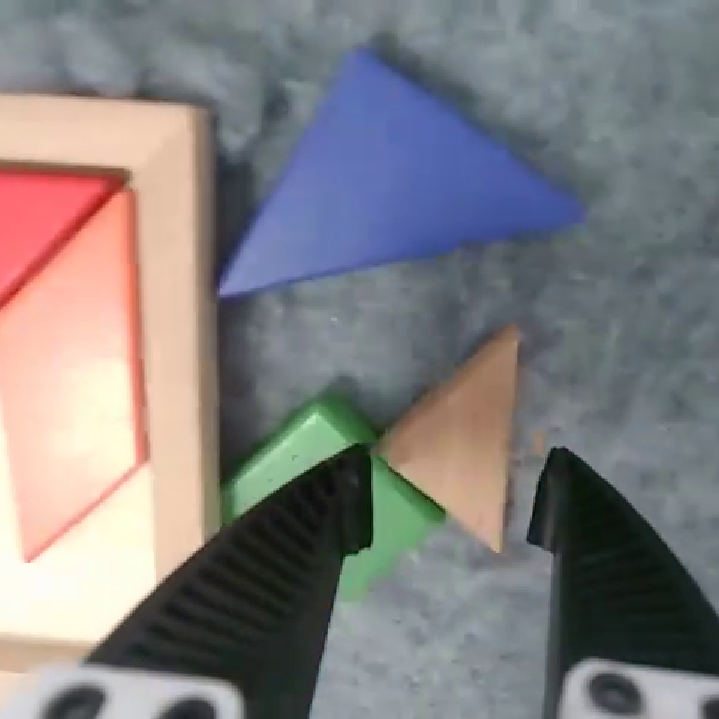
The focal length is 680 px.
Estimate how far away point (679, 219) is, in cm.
12.3
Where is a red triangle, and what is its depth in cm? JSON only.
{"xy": [0, 220], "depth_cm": 11.6}
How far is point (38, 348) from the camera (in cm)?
12.6
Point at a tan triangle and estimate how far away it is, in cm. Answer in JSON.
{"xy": [447, 445], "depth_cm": 13.2}
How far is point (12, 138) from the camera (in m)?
0.114
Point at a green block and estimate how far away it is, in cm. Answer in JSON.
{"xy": [327, 426], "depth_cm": 13.1}
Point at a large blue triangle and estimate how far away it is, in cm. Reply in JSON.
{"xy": [390, 180], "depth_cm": 11.4}
